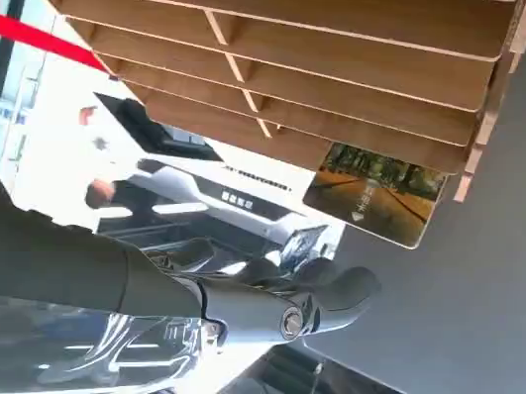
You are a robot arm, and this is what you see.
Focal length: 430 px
* **the brown card at column 378, row 191 longest visible dimension:** 53 mm
* **the brown card at column 378, row 191 width across:** 35 mm
* **the brown card at column 378, row 191 depth:** 192 mm
